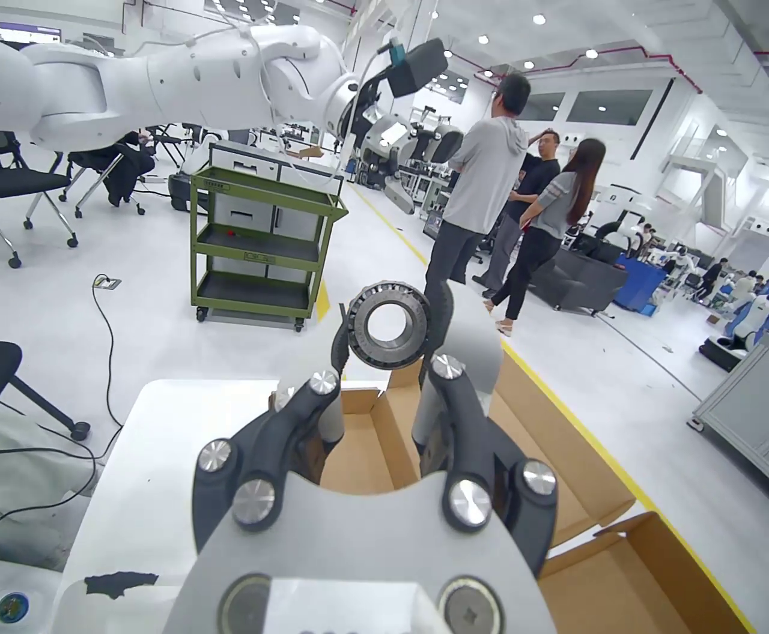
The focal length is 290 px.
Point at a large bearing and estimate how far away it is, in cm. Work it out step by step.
Location: (396, 353)
Edges: (388, 281), (388, 369)
Size in pixels = 369 - 281 = 88 px
True size ≈ 3.8 cm
Depth = focal length * true size / size in pixels = 290 * 3.8 / 88 = 12.5 cm
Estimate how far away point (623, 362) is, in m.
2.807
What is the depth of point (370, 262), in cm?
289.6
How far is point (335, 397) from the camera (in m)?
0.088
